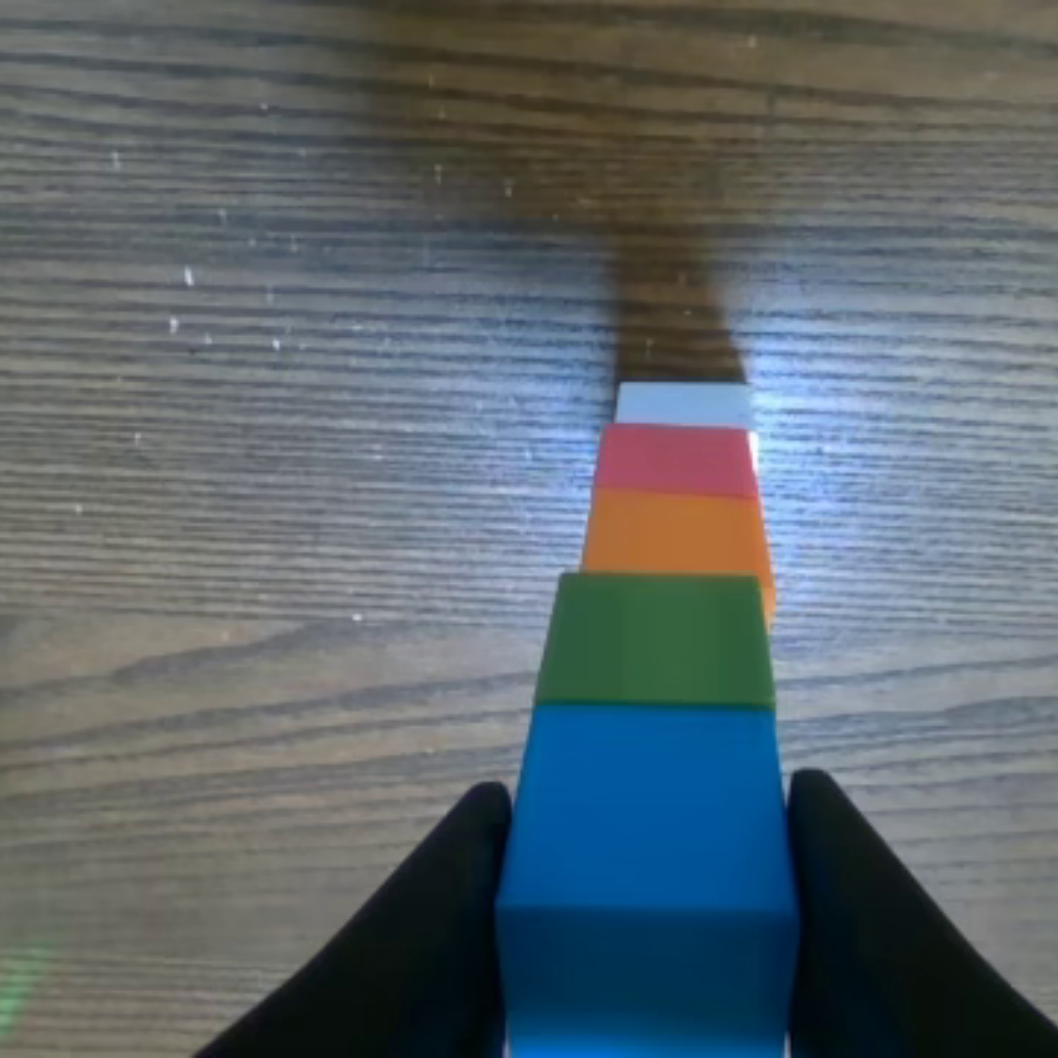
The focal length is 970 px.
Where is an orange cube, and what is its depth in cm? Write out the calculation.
Position in the image: (656, 530)
Endpoints: (592, 514), (767, 562)
Size in the image = sqrt((767 - 592)**2 + (562 - 514)**2) = 181 px
Real size ~ 2.6 cm
Distance from the camera = focal length * real size / size in the image = 970 * 2.6 / 181 = 13.9 cm
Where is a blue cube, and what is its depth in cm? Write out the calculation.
Position in the image: (645, 891)
Endpoints: (504, 880), (792, 880)
Size in the image = 792 - 504 = 288 px
Real size ~ 2.3 cm
Distance from the camera = focal length * real size / size in the image = 970 * 2.3 / 288 = 7.7 cm
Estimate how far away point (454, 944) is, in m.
0.068
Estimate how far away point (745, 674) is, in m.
0.099
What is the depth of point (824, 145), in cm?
17.1
